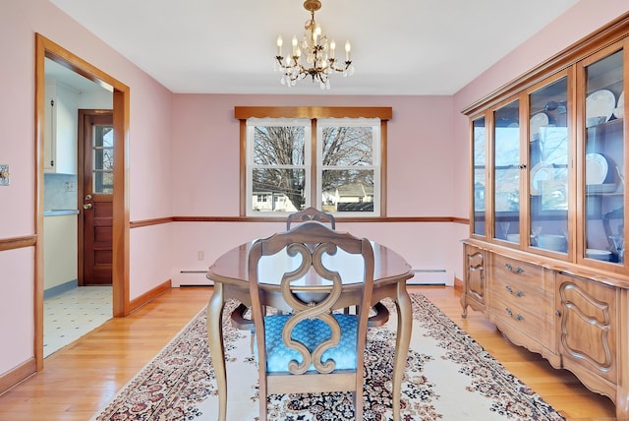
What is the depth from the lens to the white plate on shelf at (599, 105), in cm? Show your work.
Edges: (605, 89), (605, 121)
Real size across the line of sight: about 16.7 cm
Apparent size = 121 - 89 = 32 px
Focal length: about 340 px
Distance = focal length * real size / apparent size = 340 * 16.7 / 32 = 177.4 cm
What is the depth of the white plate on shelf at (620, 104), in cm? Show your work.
Edges: (622, 90), (621, 118)
Real size across the line of sight: about 13.6 cm
Apparent size = sqrt((622 - 621)^2 + (118 - 90)^2) = 28 px
Distance = focal length * real size / apparent size = 340 * 13.6 / 28 = 165.1 cm
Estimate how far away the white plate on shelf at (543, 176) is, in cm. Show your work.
Edges: (541, 161), (541, 194)
Real size across the line of sight: about 21.6 cm
Apparent size = 194 - 161 = 33 px
Distance = focal length * real size / apparent size = 340 * 21.6 / 33 = 222.5 cm
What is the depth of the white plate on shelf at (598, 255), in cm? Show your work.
Edges: (585, 252), (611, 256)
Real size across the line of sight: about 13.9 cm
Apparent size = sqrt((611 - 585)^2 + (256 - 252)^2) = 26 px
Distance = focal length * real size / apparent size = 340 * 13.9 / 26 = 181.8 cm
